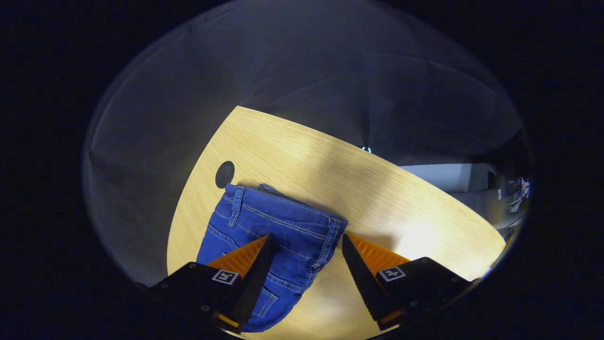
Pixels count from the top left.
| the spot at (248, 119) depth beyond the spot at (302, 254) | 6 inches. |
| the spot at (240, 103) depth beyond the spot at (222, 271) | 10 inches. |
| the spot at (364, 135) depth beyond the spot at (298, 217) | 16 inches. |
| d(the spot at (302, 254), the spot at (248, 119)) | 11 inches. |
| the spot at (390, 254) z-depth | 3 inches. |
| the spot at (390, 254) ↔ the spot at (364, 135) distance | 22 inches. |
